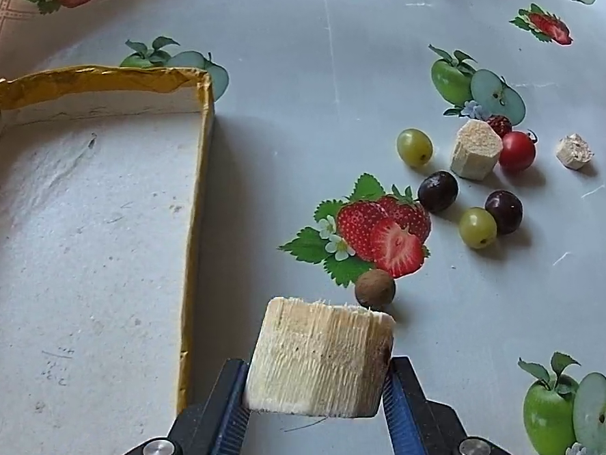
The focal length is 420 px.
Input: If this photo were mirrored top-to-bottom, would the pale cut sugarcane chunk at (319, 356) appear on the right or left of the red cherry tomato at (520, 150)?
Output: left
Input: Sorting by position in the frame with the lowest in the image listed first, which of the pale cut sugarcane chunk or the red cherry tomato at (520, 150) comes first?
Output: the pale cut sugarcane chunk
Input: With y measured upward from the image's bottom edge, is the y of the red cherry tomato at (520, 150) less than the y of the brown round fruit at (376, 289)?
Output: no
Input: A card covers exactly one half of the image, right or left. Which half must it be if the red cherry tomato at (520, 150) is showing?
Output: left
